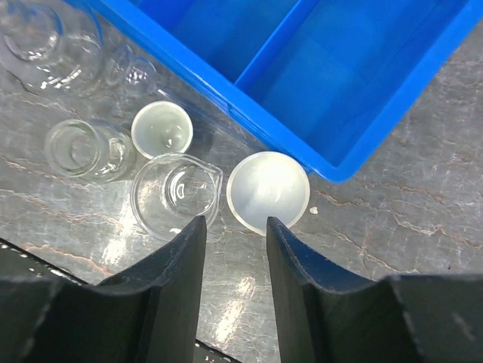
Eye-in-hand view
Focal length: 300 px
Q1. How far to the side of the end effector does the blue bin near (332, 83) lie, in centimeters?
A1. right 8.2

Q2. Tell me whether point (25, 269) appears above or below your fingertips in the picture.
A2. below

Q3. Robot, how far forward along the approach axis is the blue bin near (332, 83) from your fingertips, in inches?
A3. 5.7

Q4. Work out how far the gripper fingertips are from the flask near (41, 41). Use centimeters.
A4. 17.9

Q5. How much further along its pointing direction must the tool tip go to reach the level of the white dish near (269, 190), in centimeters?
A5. 6.6

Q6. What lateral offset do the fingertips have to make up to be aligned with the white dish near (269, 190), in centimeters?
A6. right 2.6

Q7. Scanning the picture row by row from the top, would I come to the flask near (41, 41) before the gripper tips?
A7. yes

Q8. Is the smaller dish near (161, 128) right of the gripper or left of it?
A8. left

